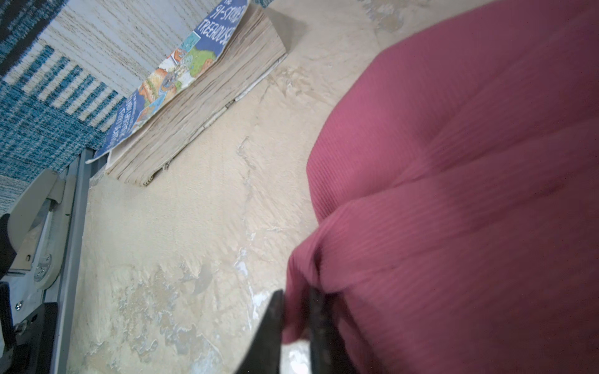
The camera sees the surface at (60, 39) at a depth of 24.7 cm.
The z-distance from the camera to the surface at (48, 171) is 29.1 cm.
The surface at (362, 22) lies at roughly 16.8 cm from the camera.
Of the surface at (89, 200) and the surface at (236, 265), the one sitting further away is the surface at (89, 200).
